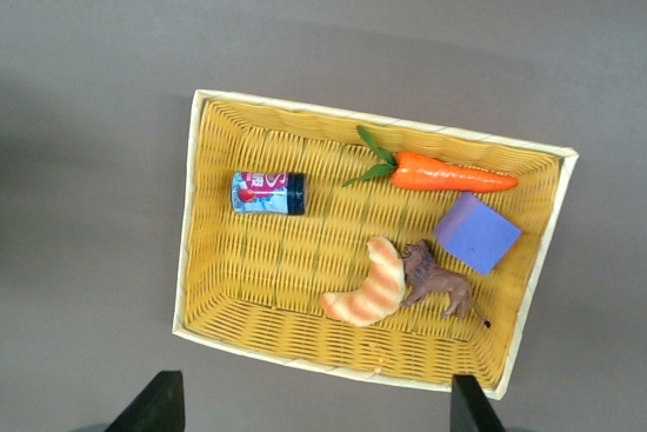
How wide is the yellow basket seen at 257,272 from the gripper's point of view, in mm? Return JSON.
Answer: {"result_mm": 383}
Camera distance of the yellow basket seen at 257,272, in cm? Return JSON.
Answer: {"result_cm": 56}
